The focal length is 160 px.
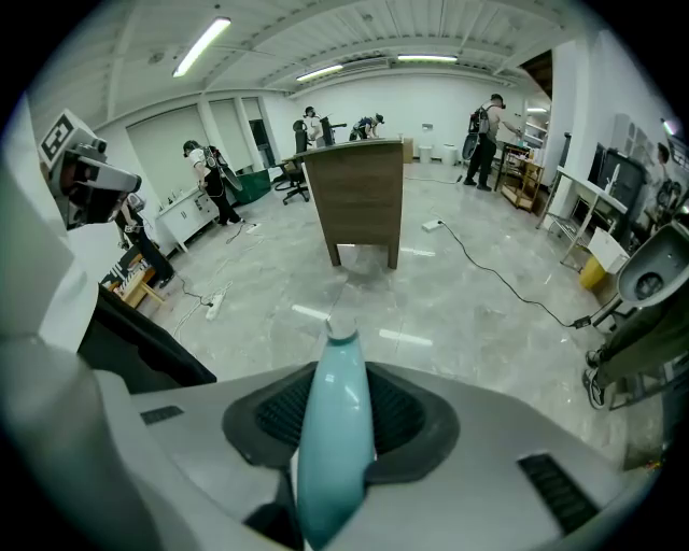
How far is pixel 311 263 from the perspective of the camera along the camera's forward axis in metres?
1.258

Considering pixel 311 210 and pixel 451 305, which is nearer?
pixel 451 305

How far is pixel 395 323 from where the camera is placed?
2.685 ft

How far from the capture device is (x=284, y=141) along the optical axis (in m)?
3.764

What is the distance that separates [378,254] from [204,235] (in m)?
3.067

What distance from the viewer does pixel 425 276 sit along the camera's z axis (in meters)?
0.994

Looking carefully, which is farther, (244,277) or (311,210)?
(311,210)

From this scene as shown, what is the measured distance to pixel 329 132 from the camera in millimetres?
777

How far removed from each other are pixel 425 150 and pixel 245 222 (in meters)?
4.503

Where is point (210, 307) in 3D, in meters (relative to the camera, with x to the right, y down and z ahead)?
(-1.058, 0.193, 1.074)

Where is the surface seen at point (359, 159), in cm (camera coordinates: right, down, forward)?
(6.6, -54.1, 61.4)

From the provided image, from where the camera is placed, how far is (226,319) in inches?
39.72

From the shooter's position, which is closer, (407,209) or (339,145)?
(339,145)

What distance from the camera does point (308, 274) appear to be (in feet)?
3.854

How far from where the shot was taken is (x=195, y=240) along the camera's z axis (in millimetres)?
2276

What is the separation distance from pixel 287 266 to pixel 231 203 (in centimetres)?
311.8

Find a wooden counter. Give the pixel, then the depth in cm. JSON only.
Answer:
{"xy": [366, 195], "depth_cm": 74.3}

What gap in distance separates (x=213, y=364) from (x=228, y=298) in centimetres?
53.7
